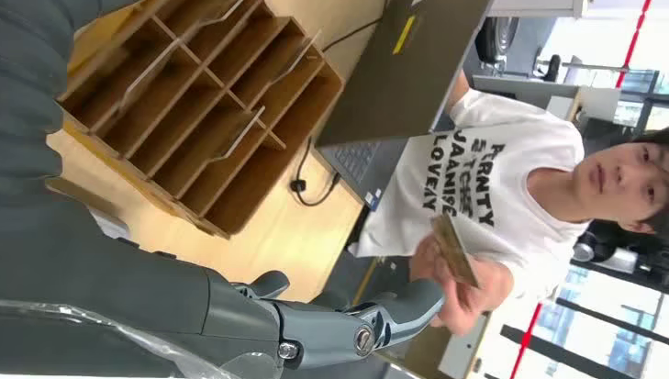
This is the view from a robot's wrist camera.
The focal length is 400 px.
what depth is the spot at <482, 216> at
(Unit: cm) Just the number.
86.2
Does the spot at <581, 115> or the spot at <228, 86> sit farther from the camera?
spot at <581, 115>
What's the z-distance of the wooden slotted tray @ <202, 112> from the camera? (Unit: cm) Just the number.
32.8
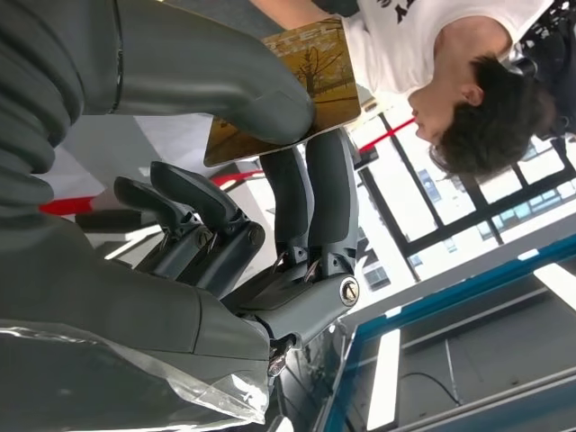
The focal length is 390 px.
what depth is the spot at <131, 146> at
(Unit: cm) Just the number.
116.0
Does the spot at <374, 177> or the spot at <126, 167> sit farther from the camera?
spot at <374, 177>
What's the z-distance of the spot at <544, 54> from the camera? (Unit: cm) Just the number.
157.4
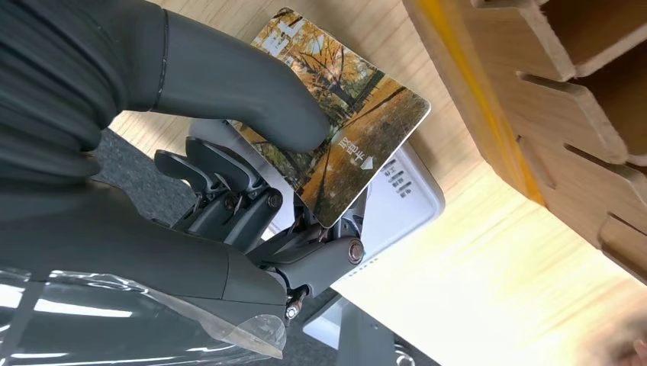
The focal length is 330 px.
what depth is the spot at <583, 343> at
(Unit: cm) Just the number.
29.9
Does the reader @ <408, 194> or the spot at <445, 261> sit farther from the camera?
spot at <445, 261>
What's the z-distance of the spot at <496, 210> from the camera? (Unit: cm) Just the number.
22.4
